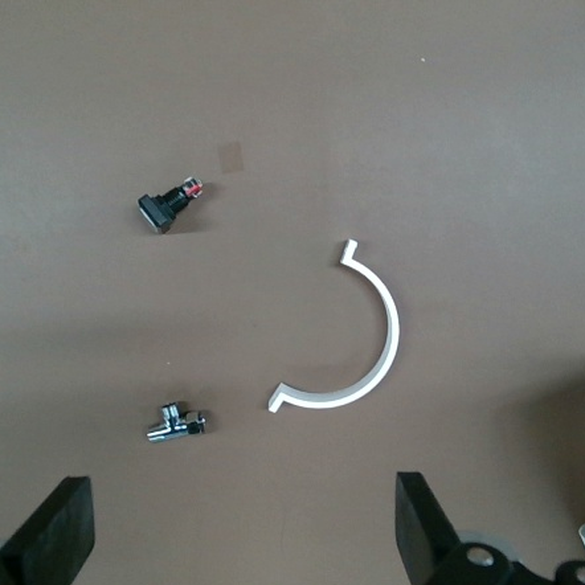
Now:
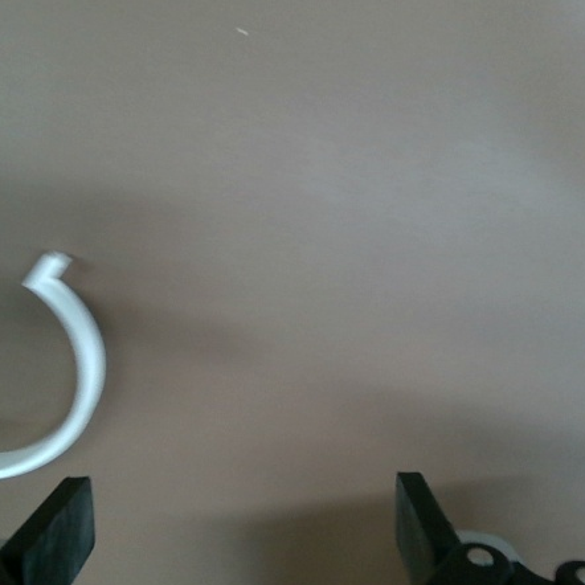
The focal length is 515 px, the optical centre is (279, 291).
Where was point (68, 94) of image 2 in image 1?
[327, 138]
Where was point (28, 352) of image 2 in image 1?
[344, 314]
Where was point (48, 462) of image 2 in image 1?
[377, 384]
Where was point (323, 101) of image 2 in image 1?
[489, 82]
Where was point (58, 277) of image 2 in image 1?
[352, 257]
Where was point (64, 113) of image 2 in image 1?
[328, 151]
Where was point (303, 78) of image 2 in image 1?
[471, 73]
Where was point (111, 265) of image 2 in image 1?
[382, 238]
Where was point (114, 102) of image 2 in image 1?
[356, 133]
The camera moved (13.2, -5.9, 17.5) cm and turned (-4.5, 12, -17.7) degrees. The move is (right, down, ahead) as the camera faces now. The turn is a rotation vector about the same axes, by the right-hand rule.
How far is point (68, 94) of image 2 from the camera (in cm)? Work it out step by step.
Match in image 1: (327, 138)
Lens distortion: small
Corrected for the turn = (327, 138) rotated by (4.5, -12, 17.7) degrees = (272, 100)
Shift in x = 272 - 68 = 204 px
Pixels from centre = 272 - 279 = -7 px
Depth = (focal length × move right - pixels from centre × move ahead) / shift = (515 × 13.2 - (-7) × 17.5) / 204 = (6798 - (-122.5)) / 204 = 6920.5 / 204 = 33.9 cm
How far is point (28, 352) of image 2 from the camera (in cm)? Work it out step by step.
Match in image 1: (344, 314)
Lens distortion: small
Corrected for the turn = (344, 314) rotated by (4.5, -12, 17.7) degrees = (234, 276)
Shift in x = 234 - 28 = 206 px
Pixels from centre = 234 - 279 = -45 px
Depth = (focal length × move right - pixels from centre × move ahead) / shift = (515 × 13.2 - (-45) × 17.5) / 206 = (6798 - (-787.5)) / 206 = 7585.5 / 206 = 36.8 cm
